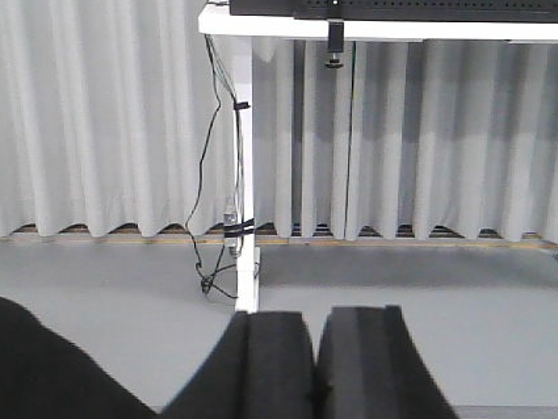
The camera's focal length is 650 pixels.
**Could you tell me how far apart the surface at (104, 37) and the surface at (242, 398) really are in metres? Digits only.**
2.04

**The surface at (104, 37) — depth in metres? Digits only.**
1.99

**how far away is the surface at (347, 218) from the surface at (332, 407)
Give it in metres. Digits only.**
2.05

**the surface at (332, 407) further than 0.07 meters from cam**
Yep

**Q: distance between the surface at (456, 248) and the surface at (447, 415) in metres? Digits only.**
2.17

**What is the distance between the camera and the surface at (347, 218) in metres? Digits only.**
2.13

